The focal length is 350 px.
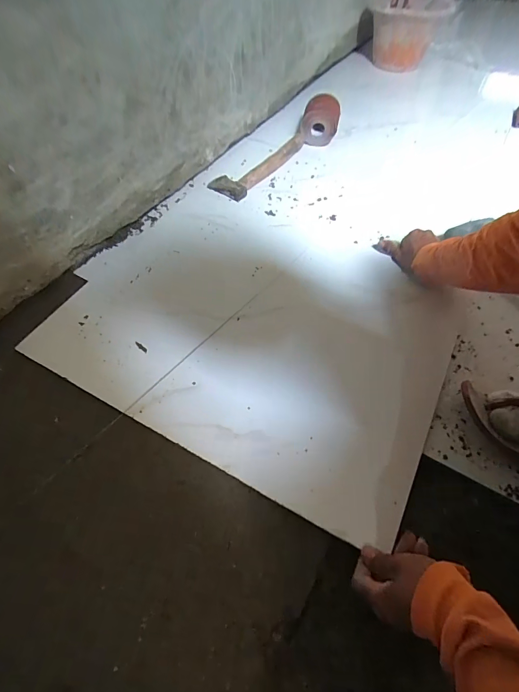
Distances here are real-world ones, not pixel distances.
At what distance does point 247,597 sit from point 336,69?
1.635 m

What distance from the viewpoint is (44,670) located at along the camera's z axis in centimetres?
34.8

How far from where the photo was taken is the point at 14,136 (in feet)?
1.593

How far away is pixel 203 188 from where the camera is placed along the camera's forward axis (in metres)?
0.852

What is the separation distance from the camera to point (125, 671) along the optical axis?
34.9 centimetres

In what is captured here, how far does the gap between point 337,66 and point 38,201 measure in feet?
4.224

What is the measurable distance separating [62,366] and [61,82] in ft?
1.347

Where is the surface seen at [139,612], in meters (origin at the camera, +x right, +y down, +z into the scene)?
(-0.126, 0.280, 0.374)

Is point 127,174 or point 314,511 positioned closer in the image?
point 314,511

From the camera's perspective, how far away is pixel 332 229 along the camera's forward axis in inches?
29.24

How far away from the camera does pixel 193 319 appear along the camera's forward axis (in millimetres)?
578

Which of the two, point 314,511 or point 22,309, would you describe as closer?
point 314,511

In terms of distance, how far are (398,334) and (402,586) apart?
35.6cm

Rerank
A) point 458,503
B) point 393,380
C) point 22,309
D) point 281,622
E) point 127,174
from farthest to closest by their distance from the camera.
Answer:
point 127,174, point 22,309, point 393,380, point 458,503, point 281,622

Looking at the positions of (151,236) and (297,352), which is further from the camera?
(151,236)

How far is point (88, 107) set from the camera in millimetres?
571

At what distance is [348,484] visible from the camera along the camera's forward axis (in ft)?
1.425

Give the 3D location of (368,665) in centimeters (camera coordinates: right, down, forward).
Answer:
(11.2, 32.9, 36.5)

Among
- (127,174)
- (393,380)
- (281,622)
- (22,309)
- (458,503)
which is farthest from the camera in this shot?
(127,174)

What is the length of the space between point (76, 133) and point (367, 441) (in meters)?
0.652

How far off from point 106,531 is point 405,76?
5.782 feet

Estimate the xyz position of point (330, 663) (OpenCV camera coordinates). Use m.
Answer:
(0.072, 0.325, 0.363)

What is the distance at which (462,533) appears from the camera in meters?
0.428
